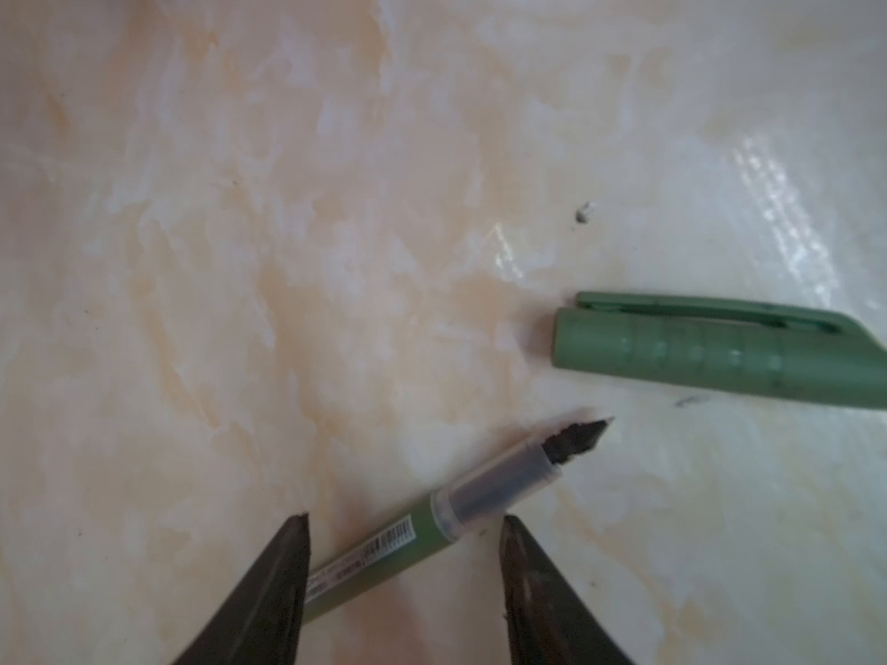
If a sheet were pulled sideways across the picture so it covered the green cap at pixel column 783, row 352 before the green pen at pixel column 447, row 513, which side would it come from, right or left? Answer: Right.
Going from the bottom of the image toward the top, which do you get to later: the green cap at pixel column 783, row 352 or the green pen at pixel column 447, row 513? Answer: The green cap.
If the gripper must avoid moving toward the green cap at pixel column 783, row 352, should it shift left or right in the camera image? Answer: Left.
